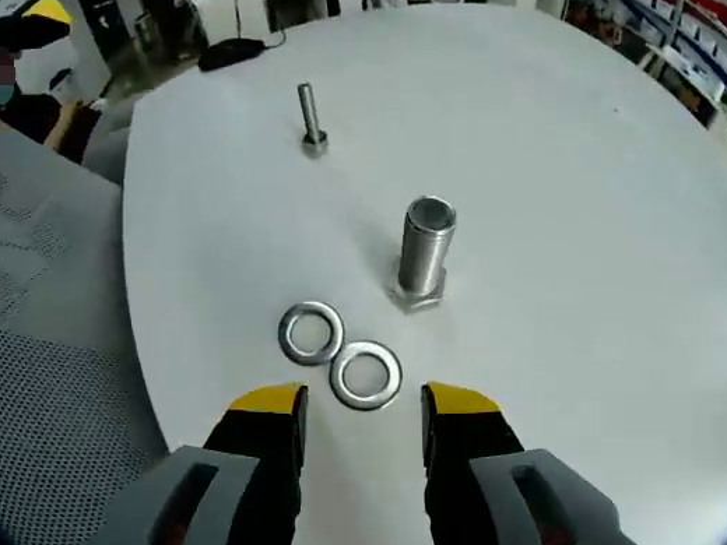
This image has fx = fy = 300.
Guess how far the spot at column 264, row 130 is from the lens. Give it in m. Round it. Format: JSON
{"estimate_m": 0.24}
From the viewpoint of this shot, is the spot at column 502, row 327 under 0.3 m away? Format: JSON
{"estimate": true}
